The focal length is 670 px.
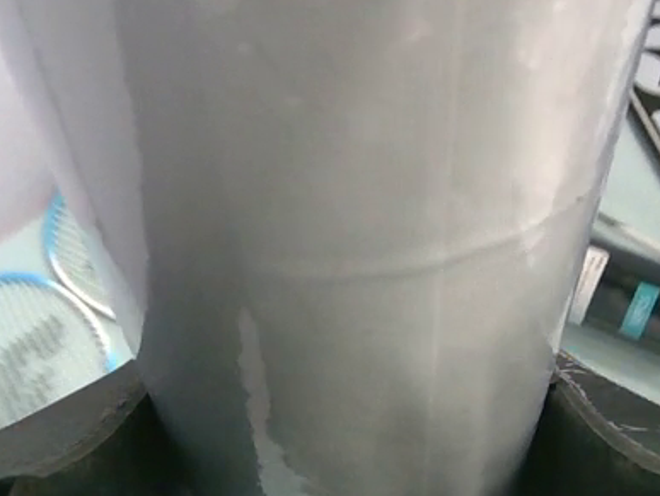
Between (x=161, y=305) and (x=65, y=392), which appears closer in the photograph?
(x=161, y=305)

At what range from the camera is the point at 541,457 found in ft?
0.361

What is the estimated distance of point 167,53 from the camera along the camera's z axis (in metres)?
0.049

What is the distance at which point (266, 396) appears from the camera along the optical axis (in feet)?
0.243

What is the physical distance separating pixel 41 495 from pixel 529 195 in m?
0.057

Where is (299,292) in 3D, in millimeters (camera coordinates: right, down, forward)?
(-3, 4, 63)

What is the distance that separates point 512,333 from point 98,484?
53mm

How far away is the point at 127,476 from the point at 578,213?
0.225 feet

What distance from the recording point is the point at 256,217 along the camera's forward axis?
0.189 ft

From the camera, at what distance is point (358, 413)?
2.92 inches

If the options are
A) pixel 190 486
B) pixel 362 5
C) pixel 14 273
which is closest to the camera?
pixel 362 5

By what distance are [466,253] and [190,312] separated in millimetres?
29

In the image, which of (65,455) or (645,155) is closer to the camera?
(65,455)

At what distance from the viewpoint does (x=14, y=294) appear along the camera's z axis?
23.95 inches

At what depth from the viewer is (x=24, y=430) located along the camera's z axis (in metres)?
0.088

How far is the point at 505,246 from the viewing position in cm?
6.3

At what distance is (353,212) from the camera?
0.185 feet

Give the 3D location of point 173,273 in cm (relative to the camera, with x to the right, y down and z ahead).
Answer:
(-1.5, 0.2, 6.6)

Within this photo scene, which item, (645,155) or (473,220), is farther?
(645,155)

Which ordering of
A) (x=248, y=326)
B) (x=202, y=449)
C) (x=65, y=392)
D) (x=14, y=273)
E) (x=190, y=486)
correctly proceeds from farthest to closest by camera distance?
(x=14, y=273)
(x=65, y=392)
(x=190, y=486)
(x=202, y=449)
(x=248, y=326)

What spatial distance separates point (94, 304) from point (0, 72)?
0.211 meters

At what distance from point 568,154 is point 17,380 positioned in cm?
57.9

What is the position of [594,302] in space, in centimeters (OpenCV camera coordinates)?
(17.8, 3.7, 43.9)
